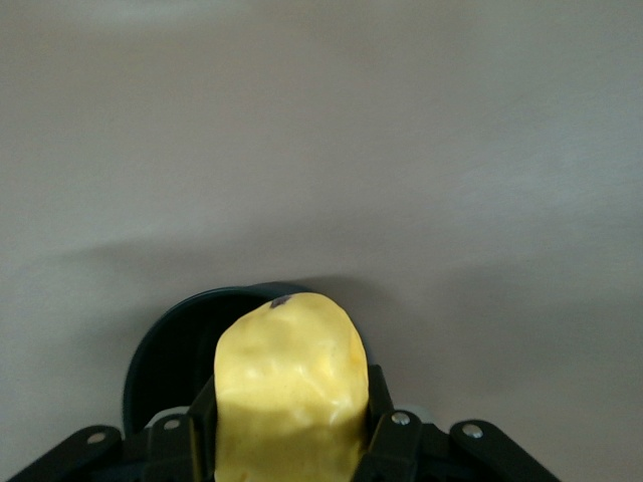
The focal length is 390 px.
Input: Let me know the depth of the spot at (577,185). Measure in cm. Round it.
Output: approx. 28 cm
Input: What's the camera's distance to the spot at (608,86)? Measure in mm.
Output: approx. 279 mm
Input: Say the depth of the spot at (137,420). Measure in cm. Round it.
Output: approx. 25 cm
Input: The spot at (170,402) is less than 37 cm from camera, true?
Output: yes
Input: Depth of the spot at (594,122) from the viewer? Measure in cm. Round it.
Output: approx. 28 cm
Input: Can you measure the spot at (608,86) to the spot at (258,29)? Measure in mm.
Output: approx. 274 mm
